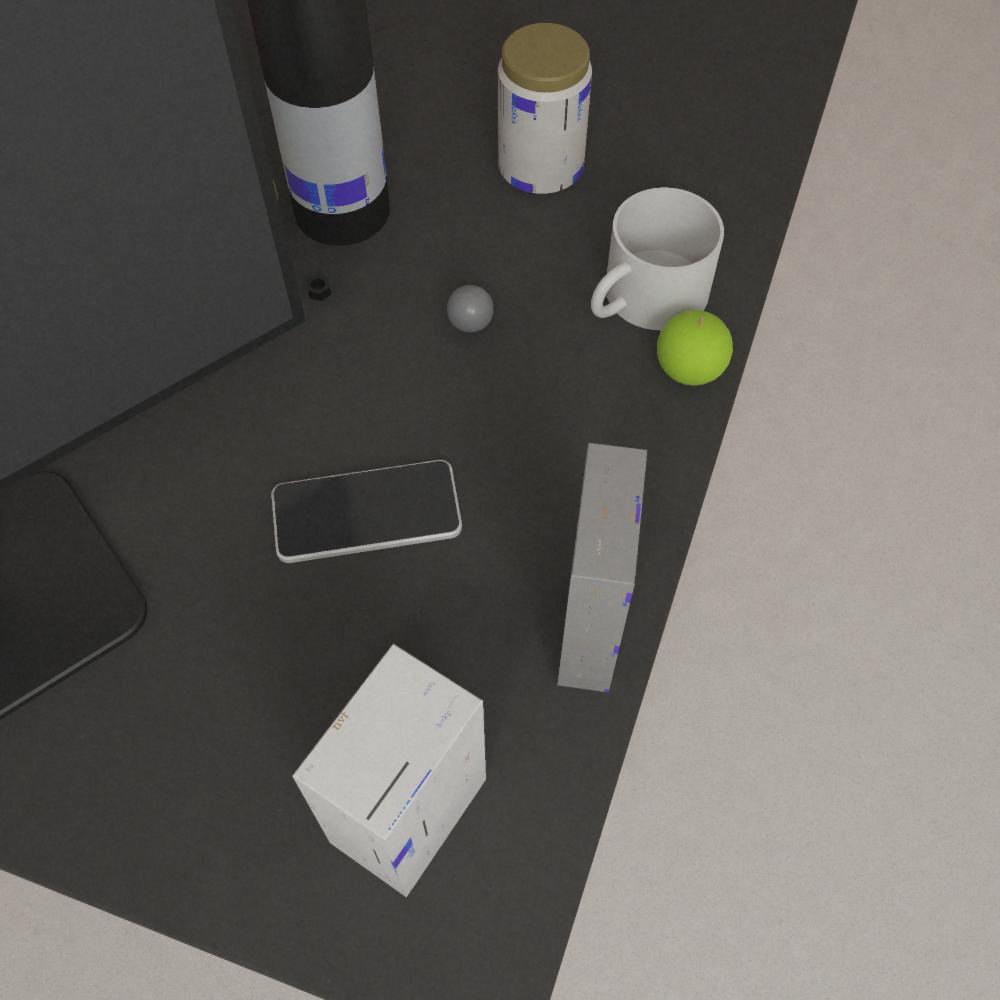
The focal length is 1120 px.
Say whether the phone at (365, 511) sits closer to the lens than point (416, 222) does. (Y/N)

Y

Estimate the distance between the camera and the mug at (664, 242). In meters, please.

0.992

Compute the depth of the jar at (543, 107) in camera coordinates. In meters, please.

0.948

